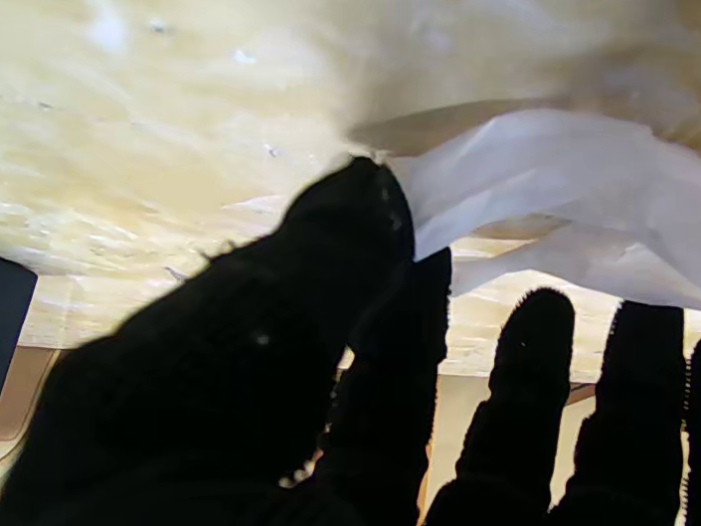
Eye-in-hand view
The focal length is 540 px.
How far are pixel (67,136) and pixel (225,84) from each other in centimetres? approx. 5.0 cm
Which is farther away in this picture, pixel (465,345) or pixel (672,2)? pixel (465,345)
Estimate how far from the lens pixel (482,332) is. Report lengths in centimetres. approx. 25.9 cm
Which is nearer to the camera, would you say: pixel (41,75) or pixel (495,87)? pixel (495,87)
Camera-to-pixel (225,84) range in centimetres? approx. 10.0 cm
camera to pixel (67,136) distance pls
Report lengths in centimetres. approx. 13.0 cm
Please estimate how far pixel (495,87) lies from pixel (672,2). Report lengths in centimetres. approx. 2.8 cm
